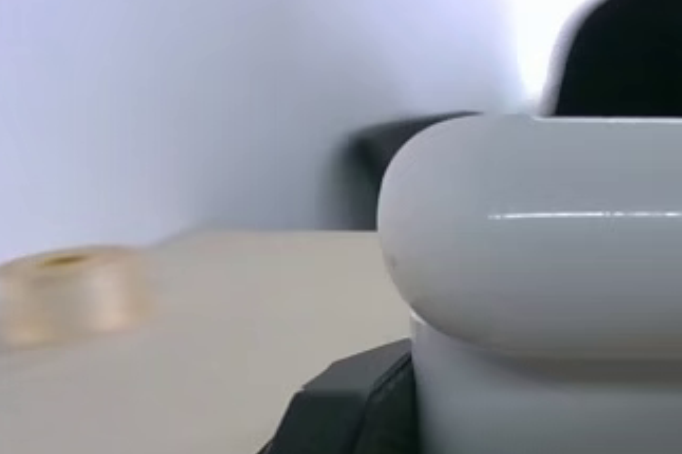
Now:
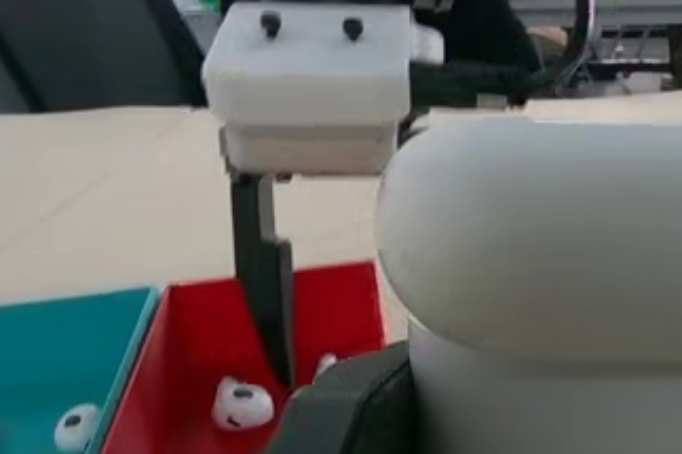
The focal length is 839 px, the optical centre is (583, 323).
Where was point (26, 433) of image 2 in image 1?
hidden
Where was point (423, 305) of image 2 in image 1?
on the gripper
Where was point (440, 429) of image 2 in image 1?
on the gripper
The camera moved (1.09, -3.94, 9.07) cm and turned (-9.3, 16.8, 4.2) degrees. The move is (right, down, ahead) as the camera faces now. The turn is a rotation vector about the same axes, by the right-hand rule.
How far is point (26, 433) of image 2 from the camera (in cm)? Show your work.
Match in image 1: hidden, so can't triangulate
Estimated depth ≈ 34.2 cm
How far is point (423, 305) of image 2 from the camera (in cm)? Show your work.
Match in image 1: it moves with the camera, so can't triangulate
Estimated depth ≈ 7.6 cm
